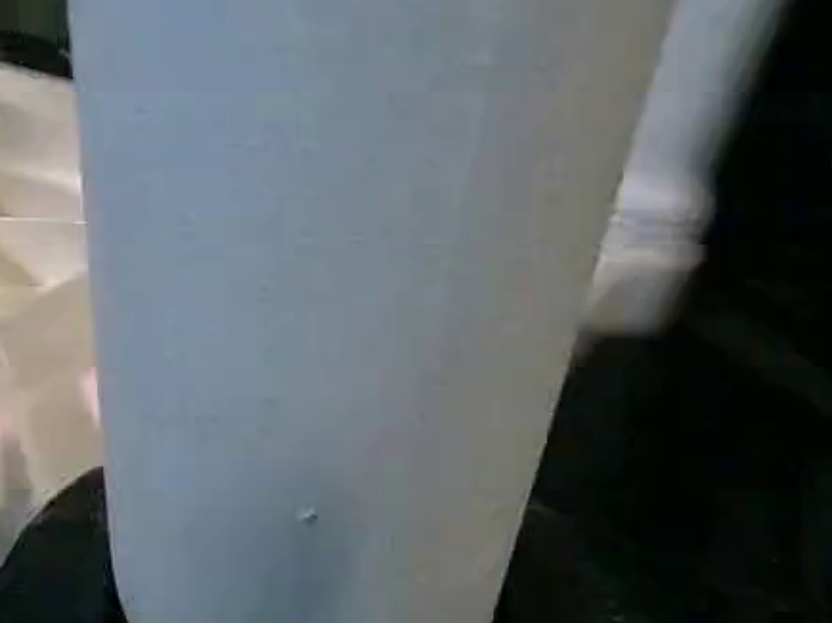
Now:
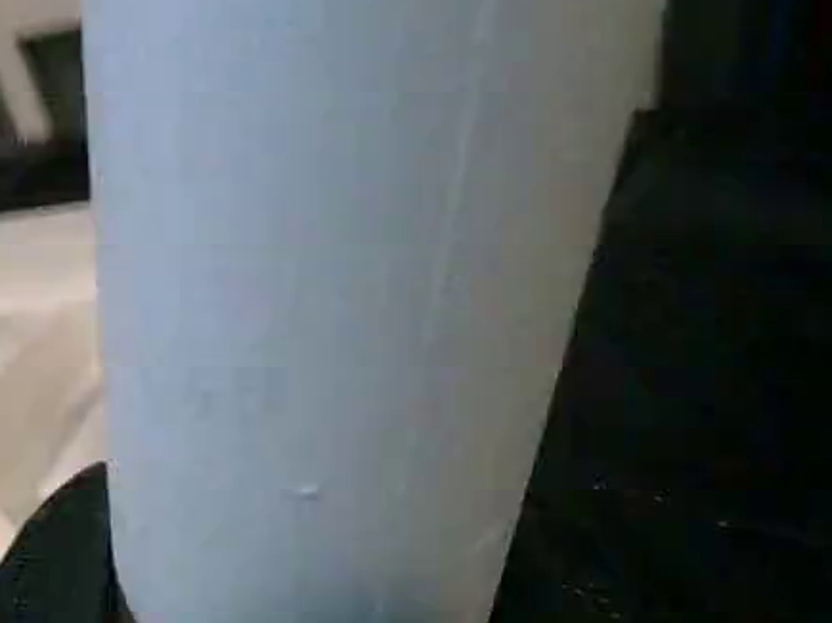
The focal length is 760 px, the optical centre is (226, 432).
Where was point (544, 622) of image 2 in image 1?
on the gripper
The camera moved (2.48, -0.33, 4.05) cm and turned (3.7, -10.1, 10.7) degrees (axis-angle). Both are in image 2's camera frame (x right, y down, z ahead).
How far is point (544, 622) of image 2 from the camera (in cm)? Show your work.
Same point in image 1: it moves with the camera, so can't triangulate
Depth ≈ 6.6 cm
